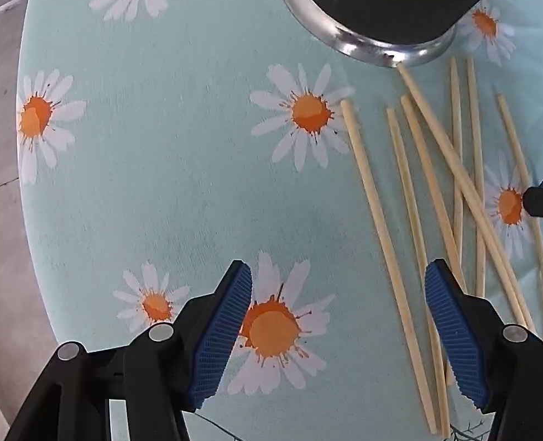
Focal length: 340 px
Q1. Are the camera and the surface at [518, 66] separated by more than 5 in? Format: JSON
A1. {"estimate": true}

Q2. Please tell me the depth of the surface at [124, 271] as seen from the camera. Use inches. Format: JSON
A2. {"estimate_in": 5.8}

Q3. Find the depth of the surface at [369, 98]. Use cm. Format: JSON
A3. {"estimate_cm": 16.4}

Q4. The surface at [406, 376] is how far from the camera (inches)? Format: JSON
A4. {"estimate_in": 6.2}

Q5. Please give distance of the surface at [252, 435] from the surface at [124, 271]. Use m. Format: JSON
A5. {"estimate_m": 0.100}

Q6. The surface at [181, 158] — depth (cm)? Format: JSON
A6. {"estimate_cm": 15.3}

